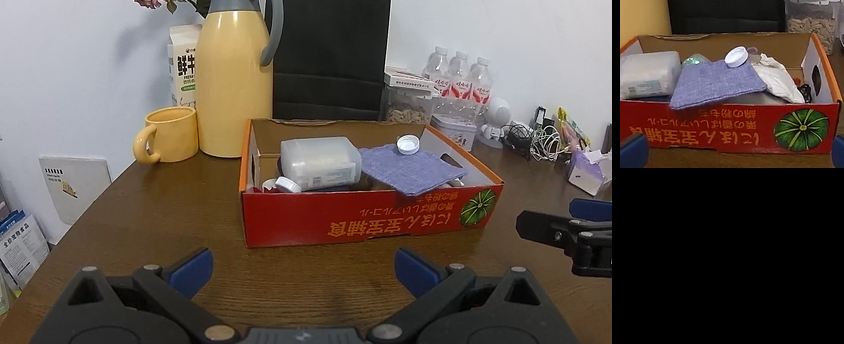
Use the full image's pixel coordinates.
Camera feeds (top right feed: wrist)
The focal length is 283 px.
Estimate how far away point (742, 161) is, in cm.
30.3
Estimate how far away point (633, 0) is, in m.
0.492
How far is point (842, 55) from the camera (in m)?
0.562
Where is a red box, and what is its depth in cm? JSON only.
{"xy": [703, 133], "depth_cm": 30.5}
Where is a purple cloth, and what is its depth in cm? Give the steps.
Location: (716, 84)
Opposite edges: (674, 89), (756, 73)
Size in pixels = √((756 − 674)² + (89 − 73)²) = 84 px
Actual size ≈ 9.3 cm
Depth = focal length × actual size ÷ size in pixels = 283 × 9.3 ÷ 84 = 31.3 cm
